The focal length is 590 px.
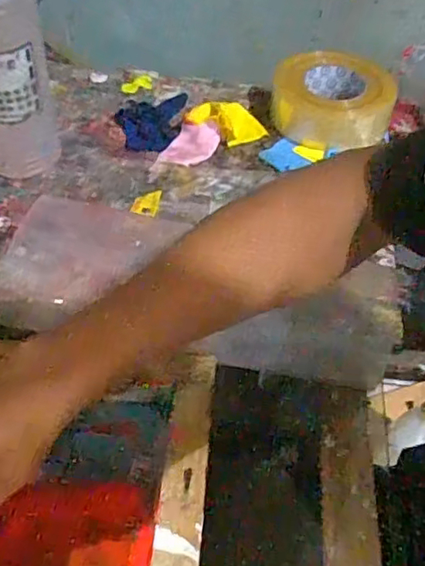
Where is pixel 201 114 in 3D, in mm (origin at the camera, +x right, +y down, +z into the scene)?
(-13, -203, 704)

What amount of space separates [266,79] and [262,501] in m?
1.169

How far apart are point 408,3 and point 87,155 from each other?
2.574 feet

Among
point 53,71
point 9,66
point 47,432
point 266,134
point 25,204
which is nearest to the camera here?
point 47,432

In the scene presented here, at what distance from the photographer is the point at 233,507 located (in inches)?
18.11

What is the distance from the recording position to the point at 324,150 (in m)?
0.694

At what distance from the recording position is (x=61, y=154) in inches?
26.68

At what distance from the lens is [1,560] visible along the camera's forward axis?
16.25 inches

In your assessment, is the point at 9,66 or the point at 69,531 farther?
the point at 9,66

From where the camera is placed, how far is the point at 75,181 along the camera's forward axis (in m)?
0.655

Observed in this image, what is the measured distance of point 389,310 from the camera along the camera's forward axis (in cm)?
56.8

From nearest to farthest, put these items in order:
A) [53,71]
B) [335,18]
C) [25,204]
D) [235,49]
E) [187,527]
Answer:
[187,527] → [25,204] → [53,71] → [335,18] → [235,49]

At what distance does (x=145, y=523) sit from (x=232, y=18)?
1.090m

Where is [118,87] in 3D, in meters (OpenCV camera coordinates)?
(-0.122, -0.257, 0.775)

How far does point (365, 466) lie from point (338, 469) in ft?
0.071

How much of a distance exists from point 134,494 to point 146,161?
0.379 metres

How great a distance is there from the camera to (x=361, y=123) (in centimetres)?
68.3

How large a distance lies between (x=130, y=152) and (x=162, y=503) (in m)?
0.421

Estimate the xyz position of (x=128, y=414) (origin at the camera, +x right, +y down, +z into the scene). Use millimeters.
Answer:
(-63, 99, 465)

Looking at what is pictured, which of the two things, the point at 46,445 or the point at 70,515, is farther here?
the point at 70,515

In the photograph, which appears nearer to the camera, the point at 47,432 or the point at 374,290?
the point at 47,432

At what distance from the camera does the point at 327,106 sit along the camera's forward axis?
26.41 inches

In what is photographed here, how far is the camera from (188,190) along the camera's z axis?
0.650m
